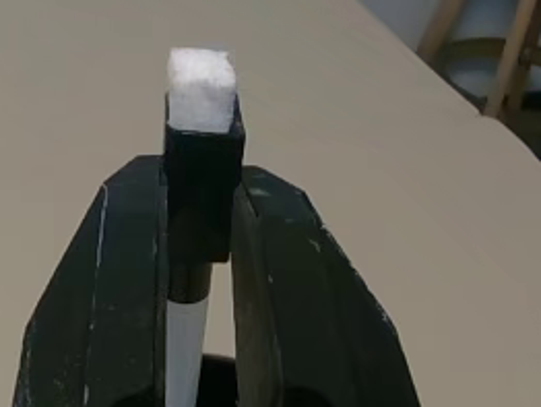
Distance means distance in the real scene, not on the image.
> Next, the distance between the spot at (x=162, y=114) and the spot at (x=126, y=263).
Approximately 416 mm
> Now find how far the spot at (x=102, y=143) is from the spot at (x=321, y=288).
Approximately 393 mm
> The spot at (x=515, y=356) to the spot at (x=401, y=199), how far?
Approximately 110 mm
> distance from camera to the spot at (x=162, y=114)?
Approximately 505 mm
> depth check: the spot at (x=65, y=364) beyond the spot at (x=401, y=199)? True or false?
False
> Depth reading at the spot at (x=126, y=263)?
Approximately 97 mm
